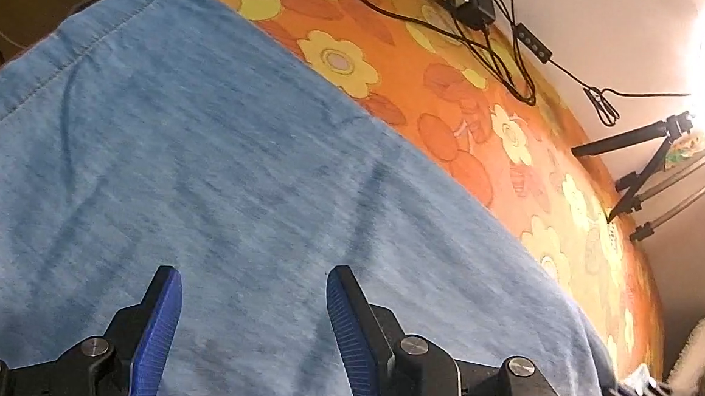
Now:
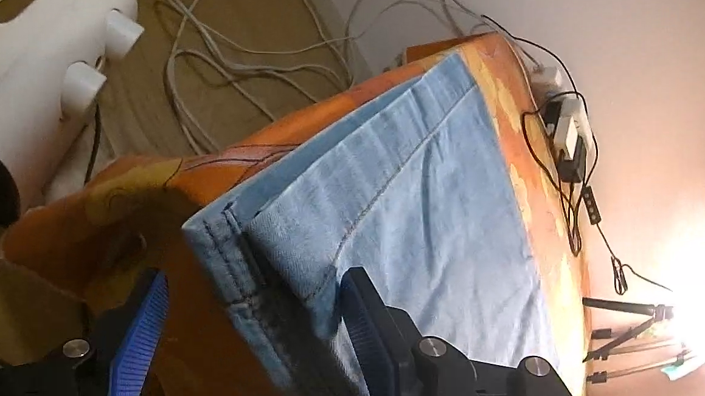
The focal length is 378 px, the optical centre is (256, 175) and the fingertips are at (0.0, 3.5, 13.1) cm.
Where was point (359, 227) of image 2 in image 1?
out of view
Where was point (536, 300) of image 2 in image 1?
[398, 170]
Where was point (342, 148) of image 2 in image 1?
out of view
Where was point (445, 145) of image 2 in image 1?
[109, 55]
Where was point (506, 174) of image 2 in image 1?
[276, 42]
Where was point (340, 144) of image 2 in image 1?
out of view
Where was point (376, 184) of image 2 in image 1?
out of view
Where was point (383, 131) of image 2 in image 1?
[0, 86]
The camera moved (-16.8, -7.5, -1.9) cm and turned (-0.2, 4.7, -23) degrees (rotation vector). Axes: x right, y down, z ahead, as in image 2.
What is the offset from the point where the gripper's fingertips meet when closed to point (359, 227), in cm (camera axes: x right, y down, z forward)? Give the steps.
In image 1: out of view, so can't triangulate
Depth by eye: about 13.4 cm
Right of the camera: about 3.8 cm
Down from the camera: about 1.9 cm
Offset = (right, down, depth) - fingertips = (3.8, 1.9, 13.4) - (0.0, 3.5, 13.1) = (3.8, -1.6, 0.3) cm
Would the fingertips close on that exact spot? maybe
